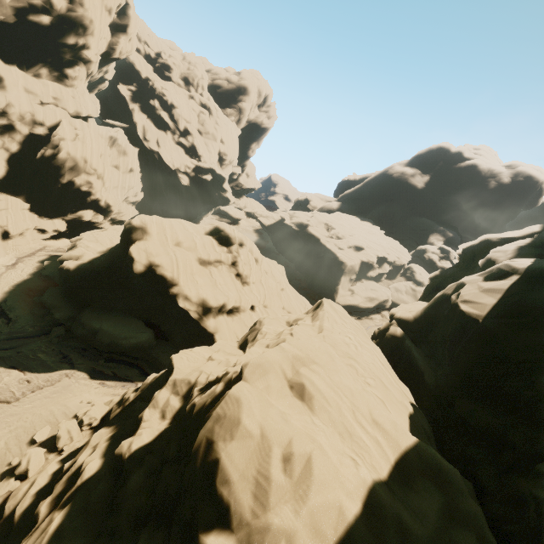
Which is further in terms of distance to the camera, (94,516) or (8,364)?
(8,364)

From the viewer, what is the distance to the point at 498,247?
2420 centimetres

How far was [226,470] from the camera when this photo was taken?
286 inches

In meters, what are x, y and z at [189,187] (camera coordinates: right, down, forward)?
(-17.95, -18.32, 58.91)

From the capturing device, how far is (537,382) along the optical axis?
11250 mm

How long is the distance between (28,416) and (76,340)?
25.1ft

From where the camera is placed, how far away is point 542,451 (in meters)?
9.92

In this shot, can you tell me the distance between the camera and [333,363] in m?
10.1

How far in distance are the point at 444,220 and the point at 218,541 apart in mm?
90030

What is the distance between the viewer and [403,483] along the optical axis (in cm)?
777

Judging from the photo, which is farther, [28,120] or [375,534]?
[28,120]

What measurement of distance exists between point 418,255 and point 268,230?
35.6m

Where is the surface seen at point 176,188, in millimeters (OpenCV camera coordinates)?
(-20380, -17844, 57969)

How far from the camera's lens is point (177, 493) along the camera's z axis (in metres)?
7.78

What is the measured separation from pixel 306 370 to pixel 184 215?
183 ft

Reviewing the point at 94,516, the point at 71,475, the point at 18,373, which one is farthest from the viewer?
the point at 18,373

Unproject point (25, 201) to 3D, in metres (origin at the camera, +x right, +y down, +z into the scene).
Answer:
(-32.48, -9.26, 35.91)

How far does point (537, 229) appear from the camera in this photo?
25922 millimetres

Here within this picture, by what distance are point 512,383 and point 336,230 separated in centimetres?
4920

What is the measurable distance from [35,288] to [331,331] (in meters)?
29.9

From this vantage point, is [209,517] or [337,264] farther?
[337,264]

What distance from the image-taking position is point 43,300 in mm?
24984

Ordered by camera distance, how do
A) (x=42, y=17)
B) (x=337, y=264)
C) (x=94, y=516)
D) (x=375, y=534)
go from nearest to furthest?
(x=375, y=534) < (x=94, y=516) < (x=42, y=17) < (x=337, y=264)
